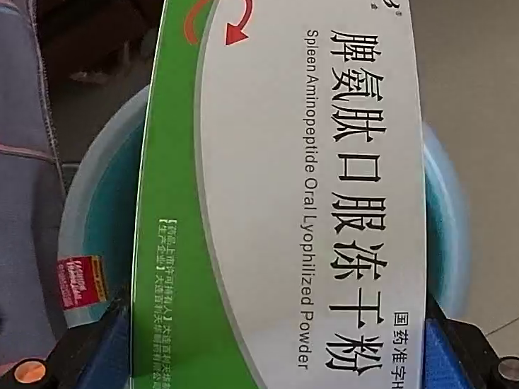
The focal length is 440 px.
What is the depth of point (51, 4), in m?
0.49
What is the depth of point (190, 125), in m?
0.11
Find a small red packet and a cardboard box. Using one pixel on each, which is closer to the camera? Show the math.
Small red packet: pixel (80, 275), depth ≈ 24.0 cm
Cardboard box: pixel (281, 230), depth ≈ 10.1 cm
Compare the depths: 10.1 < 24.0
Closer to the camera: cardboard box
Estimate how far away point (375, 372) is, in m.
0.09
